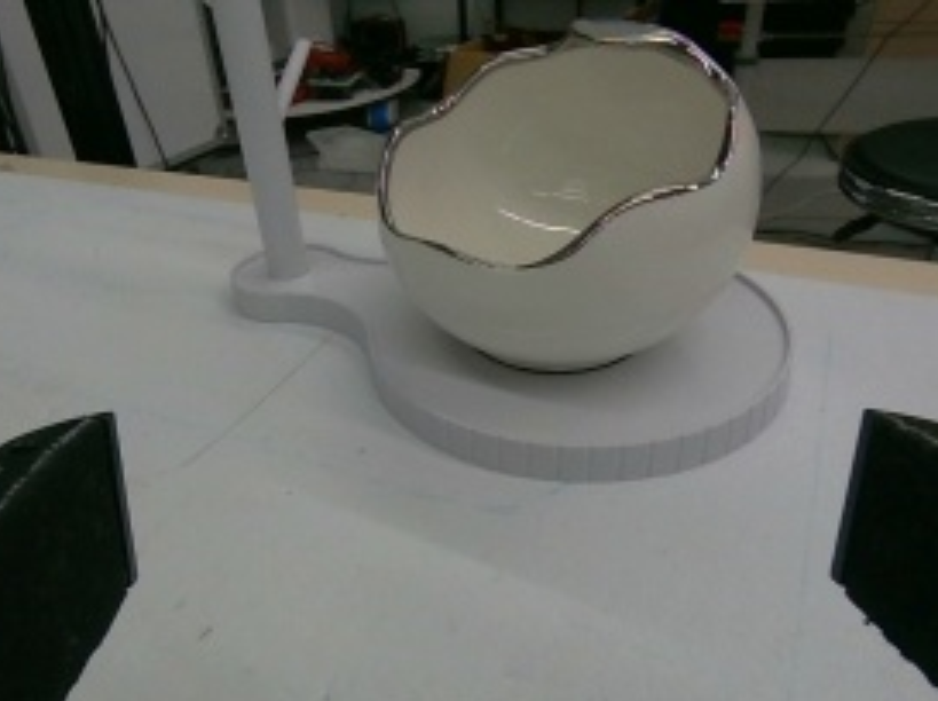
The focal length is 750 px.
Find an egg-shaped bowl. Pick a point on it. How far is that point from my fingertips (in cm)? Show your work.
Where the fingertips would meet: pixel (459, 469), depth ~ 11.2 cm
Egg-shaped bowl: pixel (568, 194), depth ~ 30.2 cm
Forward = object depth - fingertip depth = 30.2 - 11.2 = 19.0 cm
Right of the fingertips ~ 6.0 cm
Down from the fingertips ~ -9.7 cm
Total distance = sqrt(forward**2 + right**2 + down**2) = sqrt(19.0**2 + 6.0**2 + (-9.7)**2) = 22.2 cm
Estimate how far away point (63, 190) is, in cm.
54.3
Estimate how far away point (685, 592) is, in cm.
20.8
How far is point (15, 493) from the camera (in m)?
0.069
